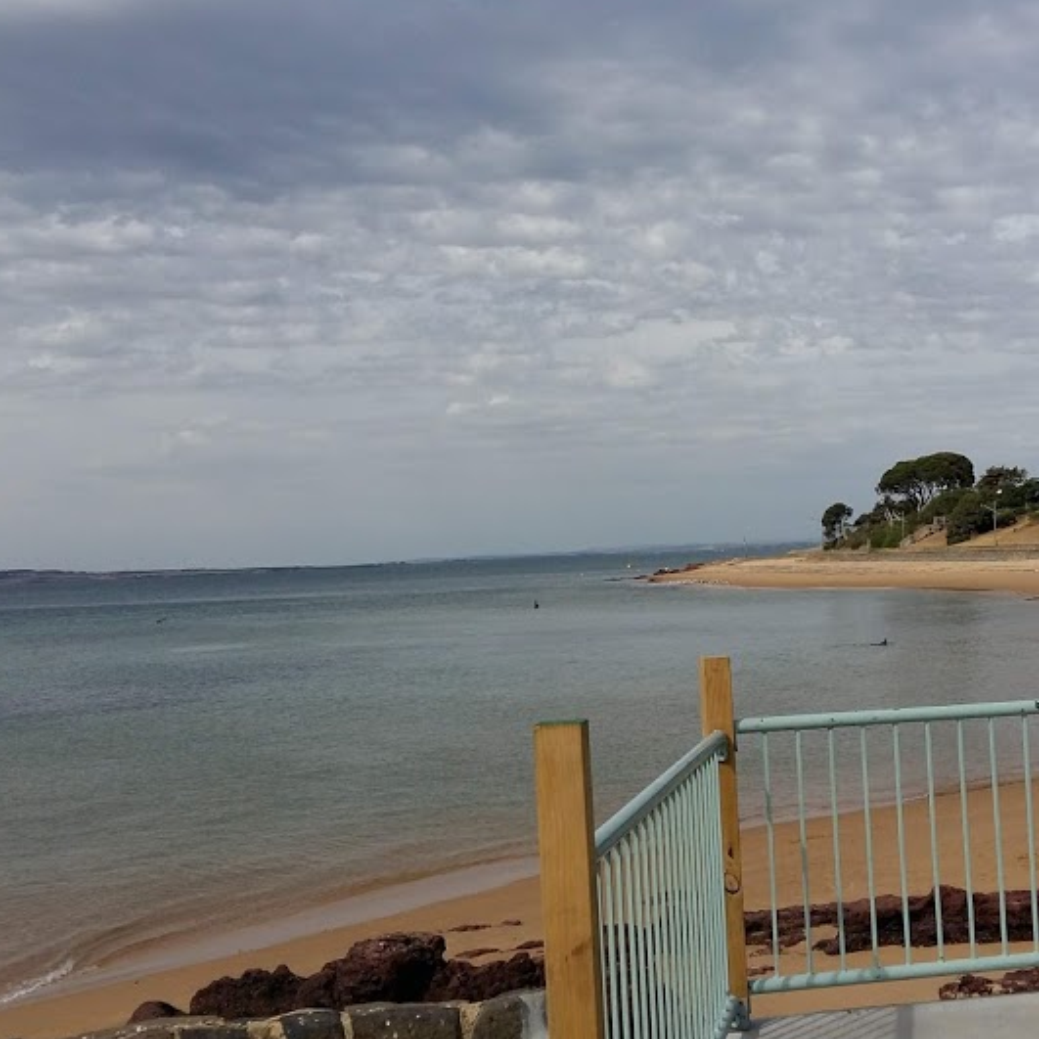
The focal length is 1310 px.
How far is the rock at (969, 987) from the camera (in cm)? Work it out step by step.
Opposite edges: (937, 990), (1001, 984)
True size ≈ 32.8 cm
Size in the image = √((1001 − 937)² + (990 − 984)²) = 64 px
Depth = focal length × true size / size in the image = 1310 × 32.8 / 64 = 671.4 cm
